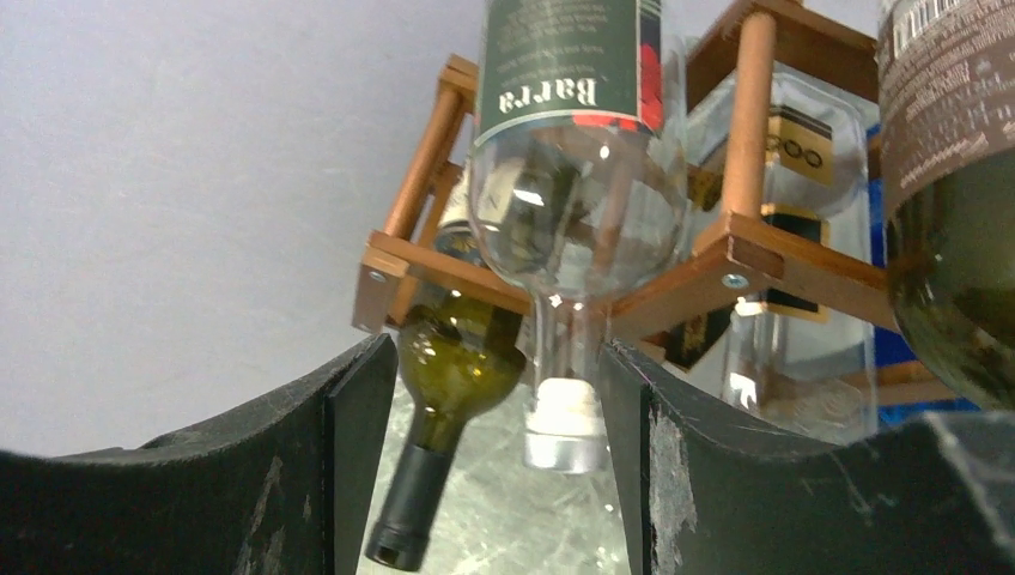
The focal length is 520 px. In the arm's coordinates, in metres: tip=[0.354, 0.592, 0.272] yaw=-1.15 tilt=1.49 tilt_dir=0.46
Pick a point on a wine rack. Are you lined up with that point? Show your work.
Wine rack: at (752, 258)
Where the gripper would land if lowered vertically: (574, 415)
Gap right in the image ~ 0.072 m
Gap up in the image ~ 0.025 m
Image right, in the arm's axes = (cos(yaw), sin(yaw)) = (cos(-1.15), sin(-1.15)) = (0.408, -0.913)
Image up, in the arm's axes = (-sin(yaw), cos(yaw)) = (0.913, 0.408)
Move = gap right * image right + gap up * image up = 0.072 * (0.408, -0.913) + 0.025 * (0.913, 0.408) = (0.052, -0.056) m
Goal = tip + move = (0.354, 0.592) + (0.052, -0.056) = (0.406, 0.536) m
Distance to move = sqrt(0.052**2 + (-0.056)**2) = 0.076 m
Lined up (within 0.02 m)? 0.076 >= 0.02, so no
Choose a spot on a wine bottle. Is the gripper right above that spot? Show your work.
Wine bottle: at (460, 356)
Where the gripper would land if lowered vertically: (574, 415)
Gap right in the image ~ -0.074 m
Gap up in the image ~ 0.056 m
Image right, in the arm's axes = (cos(yaw), sin(yaw)) = (cos(-1.15), sin(-1.15)) = (0.408, -0.913)
Image up, in the arm's axes = (-sin(yaw), cos(yaw)) = (0.913, 0.408)
Move = gap right * image right + gap up * image up = -0.074 * (0.408, -0.913) + 0.056 * (0.913, 0.408) = (0.021, 0.090) m
Goal = tip + move = (0.354, 0.592) + (0.021, 0.090) = (0.375, 0.682) m
Distance to move = sqrt(0.021**2 + 0.090**2) = 0.092 m
Lined up (within 0.02 m)? 0.092 >= 0.02, so no
